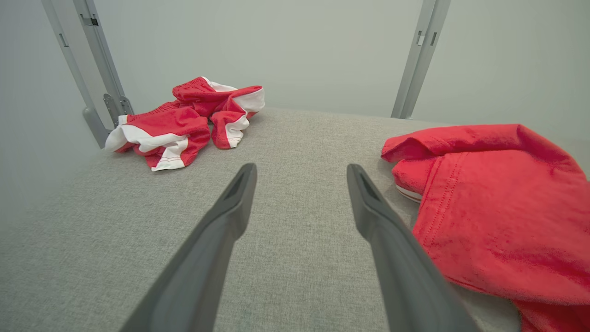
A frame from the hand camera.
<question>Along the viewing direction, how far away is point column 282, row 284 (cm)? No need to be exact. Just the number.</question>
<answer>17</answer>
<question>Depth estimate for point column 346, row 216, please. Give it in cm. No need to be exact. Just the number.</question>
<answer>23</answer>
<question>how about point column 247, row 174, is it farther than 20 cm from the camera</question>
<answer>no</answer>
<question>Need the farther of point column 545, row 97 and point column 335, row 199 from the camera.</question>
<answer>point column 545, row 97</answer>
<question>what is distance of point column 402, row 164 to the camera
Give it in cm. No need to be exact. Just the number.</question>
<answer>26</answer>
